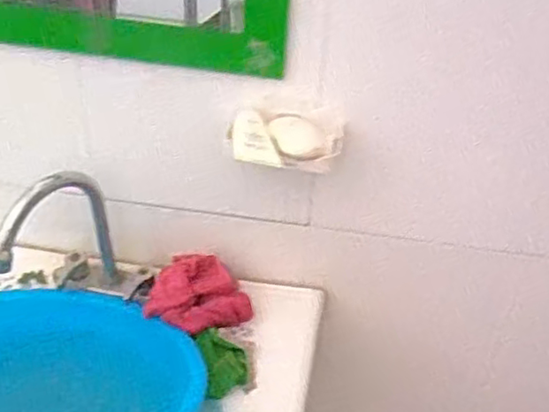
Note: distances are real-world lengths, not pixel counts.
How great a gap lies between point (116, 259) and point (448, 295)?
0.855 m

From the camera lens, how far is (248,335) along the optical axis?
82.8cm

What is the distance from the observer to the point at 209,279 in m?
0.824

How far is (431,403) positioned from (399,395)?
79 mm

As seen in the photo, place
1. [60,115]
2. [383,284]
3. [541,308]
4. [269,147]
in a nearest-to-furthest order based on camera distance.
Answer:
1. [269,147]
2. [60,115]
3. [541,308]
4. [383,284]

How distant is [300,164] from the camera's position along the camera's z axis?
0.681 m

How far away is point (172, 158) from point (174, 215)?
0.286 ft

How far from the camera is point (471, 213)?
1305 millimetres

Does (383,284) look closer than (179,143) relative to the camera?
No

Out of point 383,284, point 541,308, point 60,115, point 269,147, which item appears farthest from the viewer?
point 383,284

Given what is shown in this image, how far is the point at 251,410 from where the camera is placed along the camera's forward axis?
74.6 centimetres

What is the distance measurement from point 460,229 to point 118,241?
75.3 cm

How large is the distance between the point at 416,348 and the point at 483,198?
0.417m

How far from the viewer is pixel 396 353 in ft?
4.879

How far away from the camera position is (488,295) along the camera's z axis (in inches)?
54.29

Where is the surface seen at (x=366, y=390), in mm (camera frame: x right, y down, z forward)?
(227, 455, 1505)

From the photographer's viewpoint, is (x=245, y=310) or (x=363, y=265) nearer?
(x=245, y=310)

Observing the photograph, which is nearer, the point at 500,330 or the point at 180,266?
the point at 180,266

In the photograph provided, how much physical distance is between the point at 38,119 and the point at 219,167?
9.70 inches

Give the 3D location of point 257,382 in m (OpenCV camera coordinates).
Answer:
(-0.021, 0.223, 0.774)

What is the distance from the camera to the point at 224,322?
0.811 m

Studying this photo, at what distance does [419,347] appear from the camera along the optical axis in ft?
4.810

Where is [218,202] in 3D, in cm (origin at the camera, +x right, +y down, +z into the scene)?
(-8.0, -0.6, 87.1)
